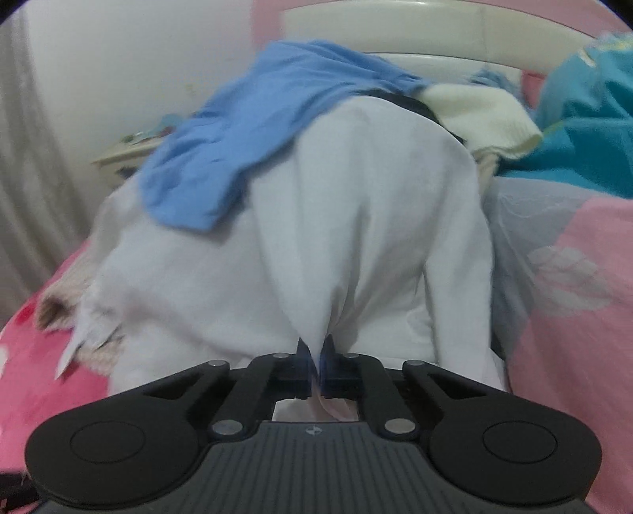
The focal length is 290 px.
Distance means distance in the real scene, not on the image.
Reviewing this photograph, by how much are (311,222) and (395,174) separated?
0.151 ft

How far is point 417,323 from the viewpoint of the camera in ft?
0.428

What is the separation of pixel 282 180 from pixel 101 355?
255 mm

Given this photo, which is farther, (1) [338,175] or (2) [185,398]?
(1) [338,175]

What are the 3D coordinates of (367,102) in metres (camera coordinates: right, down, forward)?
(0.030, -0.097, 0.150)

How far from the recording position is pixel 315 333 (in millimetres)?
108

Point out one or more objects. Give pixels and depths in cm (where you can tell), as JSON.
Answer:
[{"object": "blue garment", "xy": [257, 131], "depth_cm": 16.8}, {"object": "cream knit", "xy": [486, 115], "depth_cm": 18.4}, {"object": "headboard", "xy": [435, 28], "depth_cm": 55.7}, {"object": "pink-grey duvet", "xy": [573, 276]}, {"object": "teal cloth", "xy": [585, 118]}]

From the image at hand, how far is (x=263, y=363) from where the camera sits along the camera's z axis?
0.091 metres

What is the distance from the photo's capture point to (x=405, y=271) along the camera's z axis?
0.130 meters

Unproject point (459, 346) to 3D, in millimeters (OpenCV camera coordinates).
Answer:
(65, 34, 121)

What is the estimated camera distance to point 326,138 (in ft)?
0.459

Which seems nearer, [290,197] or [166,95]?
[290,197]

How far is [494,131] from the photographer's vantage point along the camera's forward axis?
177 millimetres

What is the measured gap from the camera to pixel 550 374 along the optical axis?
0.326 ft

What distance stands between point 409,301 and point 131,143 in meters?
1.187

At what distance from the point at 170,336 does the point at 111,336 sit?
0.143 m

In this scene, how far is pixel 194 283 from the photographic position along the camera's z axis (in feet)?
0.534

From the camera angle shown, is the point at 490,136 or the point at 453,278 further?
the point at 490,136
